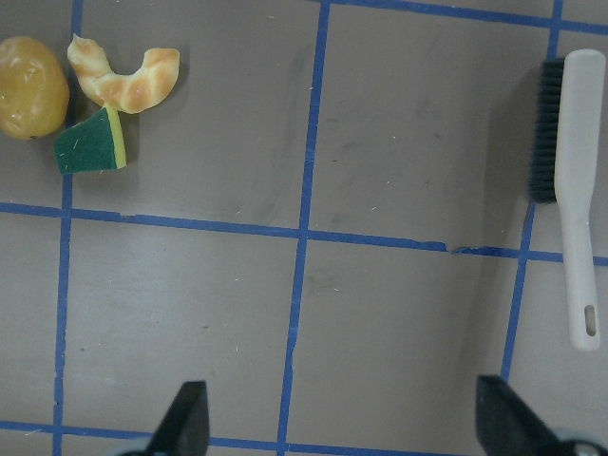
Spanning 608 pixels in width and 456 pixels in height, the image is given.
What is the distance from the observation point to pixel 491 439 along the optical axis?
133 mm

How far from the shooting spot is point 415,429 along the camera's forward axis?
0.490 metres

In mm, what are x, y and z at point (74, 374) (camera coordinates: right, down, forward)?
(-247, 156, 471)

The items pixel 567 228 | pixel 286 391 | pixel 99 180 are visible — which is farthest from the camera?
pixel 286 391

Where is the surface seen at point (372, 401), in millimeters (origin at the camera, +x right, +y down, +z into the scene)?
(74, 189, 484)

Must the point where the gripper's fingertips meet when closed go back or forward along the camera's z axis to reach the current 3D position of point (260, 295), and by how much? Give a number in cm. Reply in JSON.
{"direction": "forward", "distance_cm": 30.6}

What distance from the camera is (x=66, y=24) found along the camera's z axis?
43.3 cm

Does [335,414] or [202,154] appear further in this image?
[335,414]

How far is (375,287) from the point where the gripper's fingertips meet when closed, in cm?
31.5

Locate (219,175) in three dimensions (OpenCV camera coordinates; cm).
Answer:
(-8.7, -5.6, 45.2)

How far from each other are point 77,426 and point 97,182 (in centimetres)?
26.6

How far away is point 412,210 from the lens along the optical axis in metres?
0.461

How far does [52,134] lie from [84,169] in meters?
0.063

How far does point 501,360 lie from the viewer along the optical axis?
484 mm

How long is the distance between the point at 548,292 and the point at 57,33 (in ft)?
1.882

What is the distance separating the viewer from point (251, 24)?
0.436 meters

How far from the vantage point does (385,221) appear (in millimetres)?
462

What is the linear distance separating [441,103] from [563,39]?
14.1 centimetres

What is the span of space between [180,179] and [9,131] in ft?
0.509

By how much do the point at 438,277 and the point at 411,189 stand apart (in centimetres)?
9.9

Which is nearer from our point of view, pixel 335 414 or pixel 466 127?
pixel 466 127

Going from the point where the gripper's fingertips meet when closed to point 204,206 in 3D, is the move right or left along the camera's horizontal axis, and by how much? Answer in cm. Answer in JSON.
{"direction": "left", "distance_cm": 11.6}

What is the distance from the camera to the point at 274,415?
0.483 metres

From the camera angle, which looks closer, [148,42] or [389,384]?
[148,42]

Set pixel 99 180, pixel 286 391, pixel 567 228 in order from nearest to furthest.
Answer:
pixel 567 228, pixel 99 180, pixel 286 391

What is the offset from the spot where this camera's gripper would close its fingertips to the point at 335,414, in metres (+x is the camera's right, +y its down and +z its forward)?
(0.021, 0.146, 0.324)

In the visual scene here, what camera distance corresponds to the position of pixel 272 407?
0.481m
